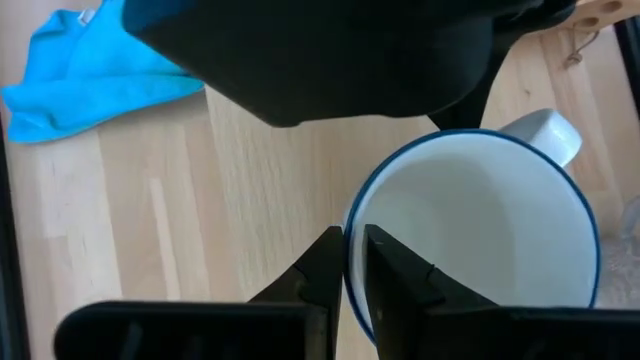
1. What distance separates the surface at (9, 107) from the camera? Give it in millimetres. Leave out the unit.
309
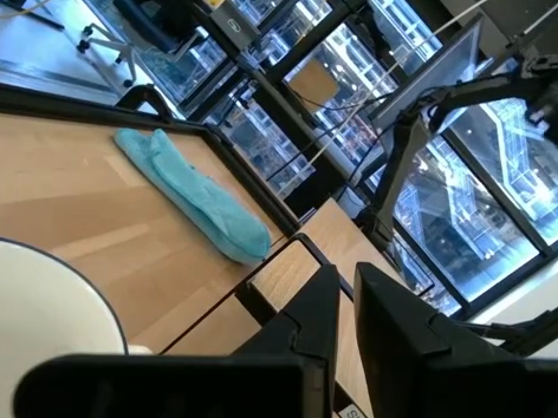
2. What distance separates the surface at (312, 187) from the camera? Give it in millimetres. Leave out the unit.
1141
